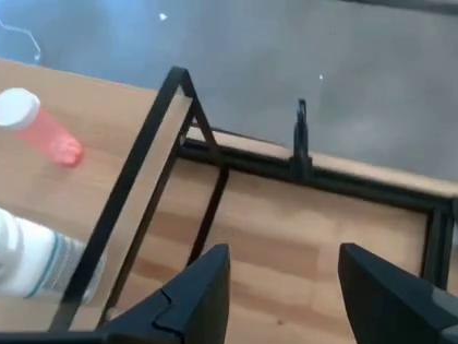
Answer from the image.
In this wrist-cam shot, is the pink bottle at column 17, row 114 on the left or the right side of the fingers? Left.
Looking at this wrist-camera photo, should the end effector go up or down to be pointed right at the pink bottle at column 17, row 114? Up.
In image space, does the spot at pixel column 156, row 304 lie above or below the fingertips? Below.
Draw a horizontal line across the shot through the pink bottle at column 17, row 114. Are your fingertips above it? No.
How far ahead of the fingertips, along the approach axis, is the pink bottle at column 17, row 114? 11.2 cm.
